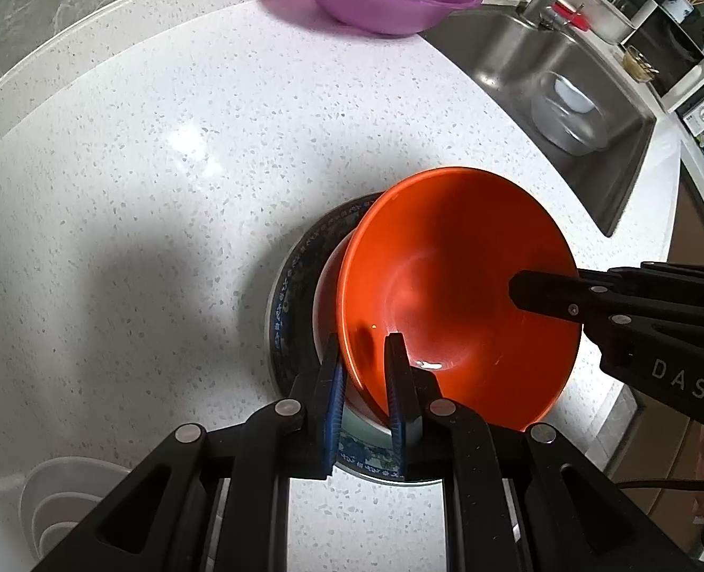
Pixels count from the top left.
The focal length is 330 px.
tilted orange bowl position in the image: (456, 292)
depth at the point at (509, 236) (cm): 15.3
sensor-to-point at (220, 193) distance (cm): 19.1
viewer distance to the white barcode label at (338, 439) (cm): can't see any white barcode label
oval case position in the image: oval case not visible
